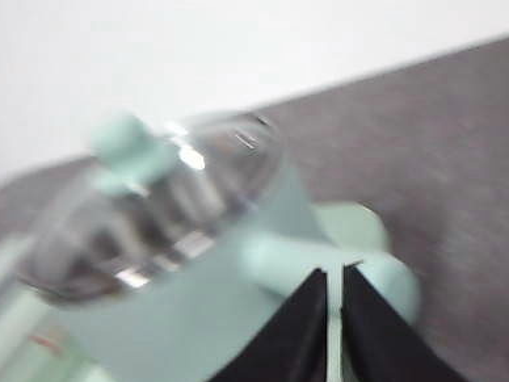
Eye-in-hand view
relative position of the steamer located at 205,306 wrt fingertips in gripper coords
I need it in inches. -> 2.4 inches to the left; 3.9 inches down; 5.1 inches forward
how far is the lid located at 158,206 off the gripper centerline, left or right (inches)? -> 3.7 inches to the left
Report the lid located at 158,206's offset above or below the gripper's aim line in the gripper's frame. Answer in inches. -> 2.9 inches down
